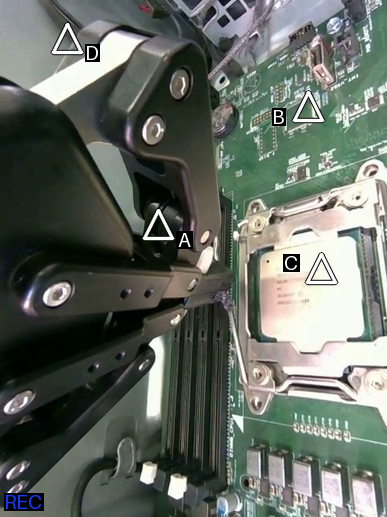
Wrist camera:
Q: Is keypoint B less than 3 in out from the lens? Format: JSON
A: {"result": false}
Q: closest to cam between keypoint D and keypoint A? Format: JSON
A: {"result": "keypoint A"}
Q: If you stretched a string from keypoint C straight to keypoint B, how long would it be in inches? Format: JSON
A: {"result_in": 3.5}
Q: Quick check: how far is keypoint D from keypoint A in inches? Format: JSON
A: {"result_in": 5.5}
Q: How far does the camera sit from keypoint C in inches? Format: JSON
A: {"result_in": 5.0}
